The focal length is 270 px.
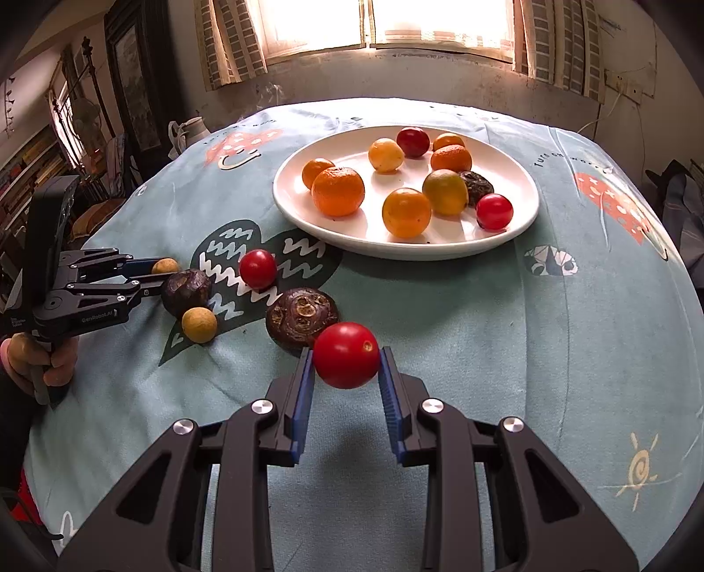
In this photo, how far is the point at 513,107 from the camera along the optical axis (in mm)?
704

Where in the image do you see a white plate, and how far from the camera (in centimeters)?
(519, 181), 21.7 centimeters

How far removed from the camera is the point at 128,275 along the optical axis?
0.195 meters

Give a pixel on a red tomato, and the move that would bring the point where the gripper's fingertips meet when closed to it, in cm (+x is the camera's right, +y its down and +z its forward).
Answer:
[346, 354], offset (-0.2, -0.8, -1.9)

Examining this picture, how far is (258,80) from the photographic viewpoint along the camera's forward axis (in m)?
0.953

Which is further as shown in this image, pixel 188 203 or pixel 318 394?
pixel 188 203

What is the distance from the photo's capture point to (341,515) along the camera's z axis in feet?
0.307

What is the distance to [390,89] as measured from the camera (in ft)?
2.796

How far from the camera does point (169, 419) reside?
134 millimetres

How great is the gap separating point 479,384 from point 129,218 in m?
0.480

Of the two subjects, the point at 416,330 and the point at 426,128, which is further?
the point at 426,128

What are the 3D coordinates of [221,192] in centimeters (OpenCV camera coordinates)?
(-16.2, -12.0, 30.3)

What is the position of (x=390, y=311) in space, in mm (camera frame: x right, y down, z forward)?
(27, 16, 171)

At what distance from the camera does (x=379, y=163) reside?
26.6 centimetres

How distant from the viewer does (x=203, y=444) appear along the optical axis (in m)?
0.061

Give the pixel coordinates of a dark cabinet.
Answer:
(132, 110)

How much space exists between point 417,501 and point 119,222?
50.1cm

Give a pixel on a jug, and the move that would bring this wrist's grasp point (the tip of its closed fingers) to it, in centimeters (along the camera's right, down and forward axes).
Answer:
(194,130), offset (-59.7, -64.0, 66.2)

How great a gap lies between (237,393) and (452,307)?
144 millimetres

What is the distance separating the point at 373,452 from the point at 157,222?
1.163 ft

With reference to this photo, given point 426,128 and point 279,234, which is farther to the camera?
point 426,128
